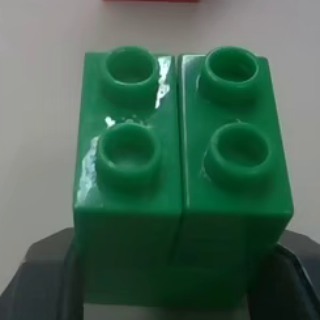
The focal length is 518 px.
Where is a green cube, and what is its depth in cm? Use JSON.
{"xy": [174, 184], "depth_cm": 7.9}
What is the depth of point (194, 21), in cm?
16.2
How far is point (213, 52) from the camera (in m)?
0.088
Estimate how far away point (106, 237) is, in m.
0.083
